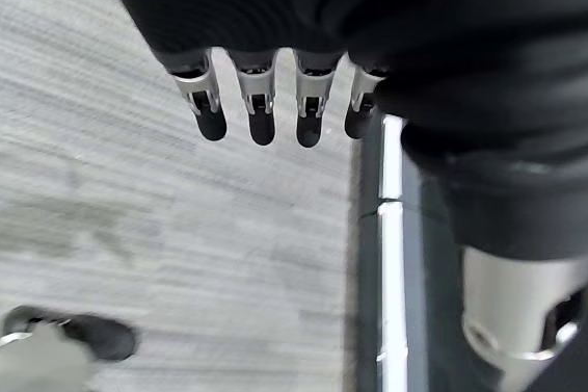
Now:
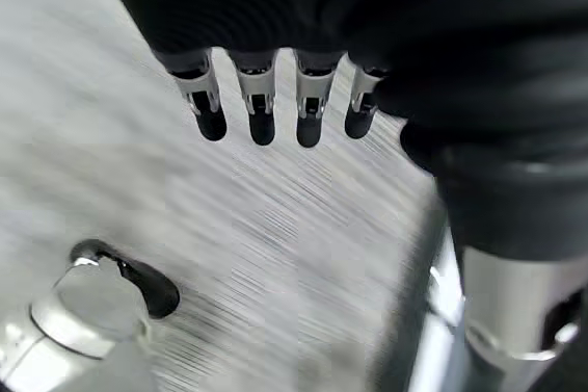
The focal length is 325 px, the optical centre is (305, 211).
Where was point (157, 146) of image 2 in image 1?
[95, 138]
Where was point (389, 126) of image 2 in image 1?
hidden
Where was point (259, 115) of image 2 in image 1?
on the gripper
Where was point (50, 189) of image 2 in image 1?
[7, 208]
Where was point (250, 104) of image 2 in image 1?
on the gripper
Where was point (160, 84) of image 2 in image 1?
[74, 80]
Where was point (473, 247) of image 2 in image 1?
on the gripper
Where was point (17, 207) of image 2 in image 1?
out of view
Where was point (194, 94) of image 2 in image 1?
on the gripper
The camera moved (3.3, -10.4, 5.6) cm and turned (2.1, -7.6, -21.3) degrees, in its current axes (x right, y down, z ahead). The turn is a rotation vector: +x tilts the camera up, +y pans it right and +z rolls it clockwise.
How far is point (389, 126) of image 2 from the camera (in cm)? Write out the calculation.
In image 1: hidden, so can't triangulate
Depth by eye ≈ 78.9 cm
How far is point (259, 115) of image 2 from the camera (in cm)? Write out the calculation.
In image 1: it moves with the camera, so can't triangulate
Depth by eye ≈ 18.2 cm
